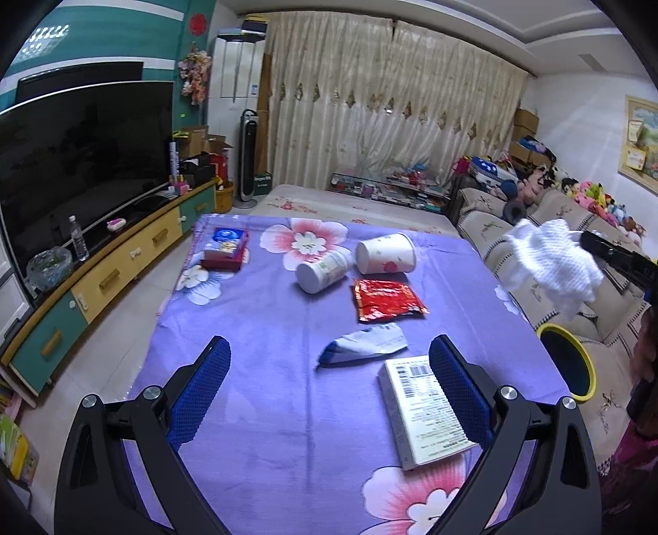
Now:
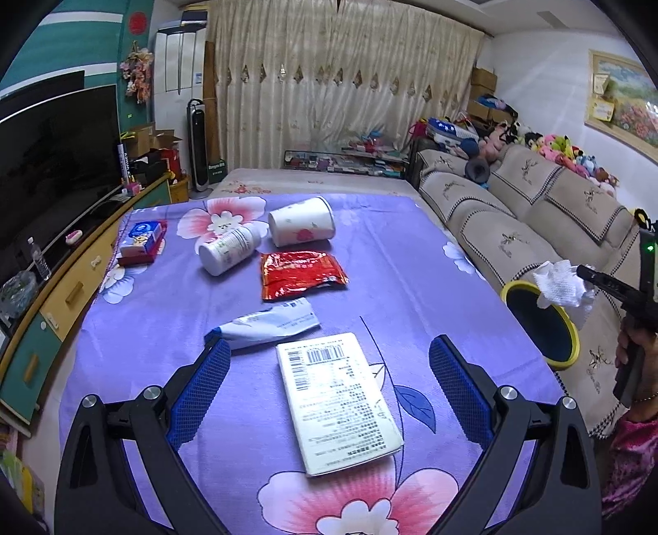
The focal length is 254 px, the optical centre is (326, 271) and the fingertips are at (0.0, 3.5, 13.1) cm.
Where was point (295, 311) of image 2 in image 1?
[390, 333]
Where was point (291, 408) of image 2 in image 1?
[397, 412]
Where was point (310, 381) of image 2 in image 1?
[414, 390]
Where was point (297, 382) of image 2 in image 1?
[405, 390]
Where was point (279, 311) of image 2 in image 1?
[377, 332]
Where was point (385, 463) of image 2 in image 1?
[459, 459]
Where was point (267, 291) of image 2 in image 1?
[361, 313]
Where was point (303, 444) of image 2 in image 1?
[411, 440]
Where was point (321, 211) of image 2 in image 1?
[405, 247]
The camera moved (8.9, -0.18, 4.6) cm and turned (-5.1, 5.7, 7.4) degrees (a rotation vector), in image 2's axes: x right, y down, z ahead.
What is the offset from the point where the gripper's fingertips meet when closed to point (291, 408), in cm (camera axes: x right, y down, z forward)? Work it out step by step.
Same point in image 1: (397, 412)
Lens distortion: too large to triangulate
Estimated depth ≈ 16.7 cm
Right of the camera ≈ -2.6 cm
Down from the camera ≈ 10.2 cm
From the fingertips = (right, down, depth) - fingertips = (-2.6, 10.2, 16.7) - (0.0, 3.5, 13.1) = (-2.6, 6.7, 3.6) cm
Between the fingers? no
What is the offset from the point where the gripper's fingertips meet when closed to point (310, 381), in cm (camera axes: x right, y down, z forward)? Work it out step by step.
Same point in image 1: (414, 390)
Lens distortion: too large to triangulate
Estimated depth ≈ 18.6 cm
Right of the camera ≈ -1.3 cm
Down from the camera ≈ 8.7 cm
From the fingertips = (right, down, depth) - fingertips = (-1.3, 8.7, 18.6) - (0.0, 3.5, 13.1) = (-1.3, 5.2, 5.5) cm
Between the fingers? no
